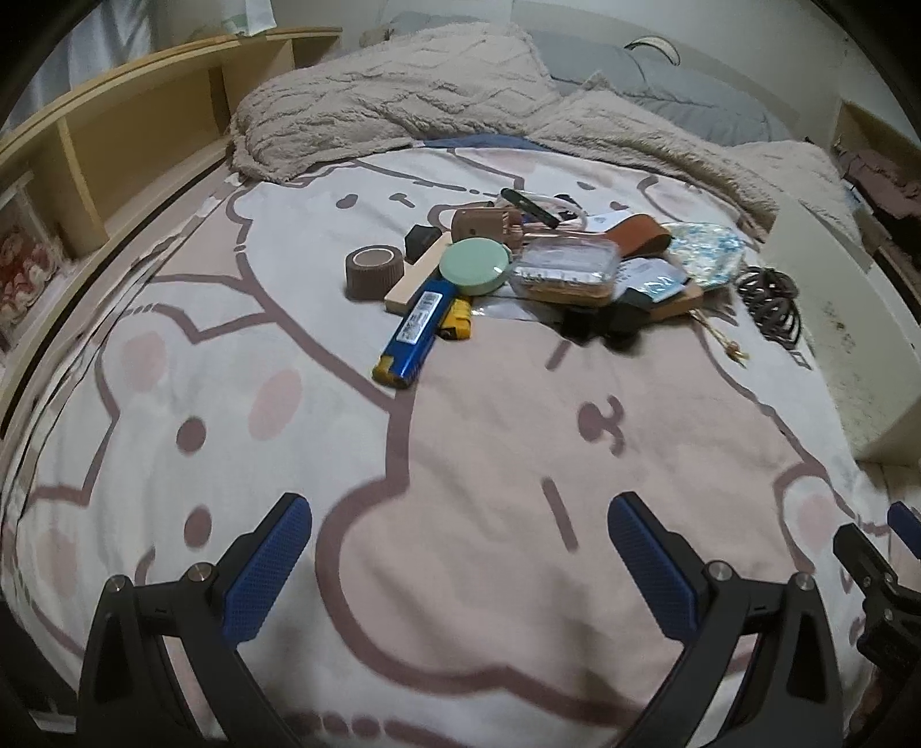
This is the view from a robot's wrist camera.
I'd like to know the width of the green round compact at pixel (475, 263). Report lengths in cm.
5.0 centimeters, roughly.
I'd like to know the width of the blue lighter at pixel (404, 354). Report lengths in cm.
2.3 centimeters, roughly.
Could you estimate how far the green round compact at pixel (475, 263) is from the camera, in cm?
I'd say 23.6 centimeters.
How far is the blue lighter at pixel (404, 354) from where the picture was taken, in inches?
I'd say 7.8 inches.
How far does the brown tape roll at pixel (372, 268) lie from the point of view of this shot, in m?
0.221 meters, roughly.
